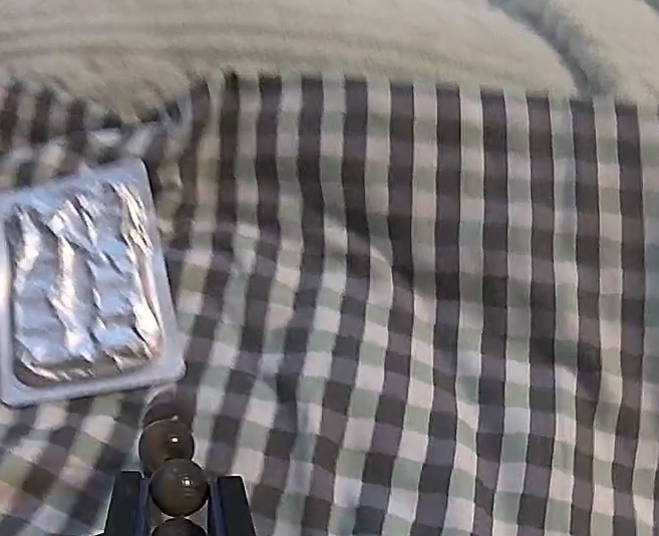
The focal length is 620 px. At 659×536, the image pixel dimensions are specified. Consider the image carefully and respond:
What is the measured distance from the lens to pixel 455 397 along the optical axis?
21.3cm

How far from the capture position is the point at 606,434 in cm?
20.3

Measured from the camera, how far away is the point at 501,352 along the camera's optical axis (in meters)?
0.224

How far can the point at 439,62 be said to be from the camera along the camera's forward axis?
0.261 m

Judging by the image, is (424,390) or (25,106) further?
(25,106)

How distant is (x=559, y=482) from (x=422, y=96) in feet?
0.500

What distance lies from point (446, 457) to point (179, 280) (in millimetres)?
120

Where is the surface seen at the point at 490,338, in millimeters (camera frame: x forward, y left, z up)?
(228, -62, -25)

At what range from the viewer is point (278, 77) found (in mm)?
258

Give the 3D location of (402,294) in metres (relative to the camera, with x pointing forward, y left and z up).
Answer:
(0.239, -0.029, -0.010)

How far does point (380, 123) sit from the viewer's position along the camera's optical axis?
24.5cm

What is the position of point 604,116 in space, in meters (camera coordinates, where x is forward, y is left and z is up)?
(0.228, -0.113, 0.061)

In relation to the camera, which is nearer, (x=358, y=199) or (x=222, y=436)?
(x=222, y=436)

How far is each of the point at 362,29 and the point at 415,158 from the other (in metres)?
0.072

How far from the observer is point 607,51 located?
271 mm

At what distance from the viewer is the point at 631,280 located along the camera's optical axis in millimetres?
217

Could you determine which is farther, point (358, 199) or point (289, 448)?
point (358, 199)

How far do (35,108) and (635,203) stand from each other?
0.874 ft

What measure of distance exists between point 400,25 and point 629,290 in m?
0.151

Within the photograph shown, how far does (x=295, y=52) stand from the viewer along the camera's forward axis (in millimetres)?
264

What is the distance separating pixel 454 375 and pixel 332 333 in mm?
47
